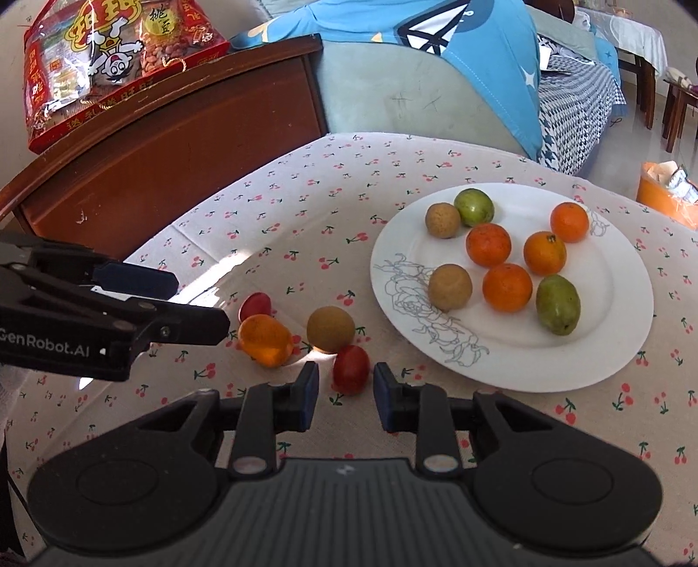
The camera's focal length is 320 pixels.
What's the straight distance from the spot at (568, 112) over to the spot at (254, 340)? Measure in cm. 67.4 centimeters
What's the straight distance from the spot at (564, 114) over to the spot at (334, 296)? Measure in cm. 56.6 centimeters
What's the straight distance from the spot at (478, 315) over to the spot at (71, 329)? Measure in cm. 19.5 centimeters
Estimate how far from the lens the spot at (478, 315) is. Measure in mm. 181 millimeters
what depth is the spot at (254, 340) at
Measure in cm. 17.7 centimeters
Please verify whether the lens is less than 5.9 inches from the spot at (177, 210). no
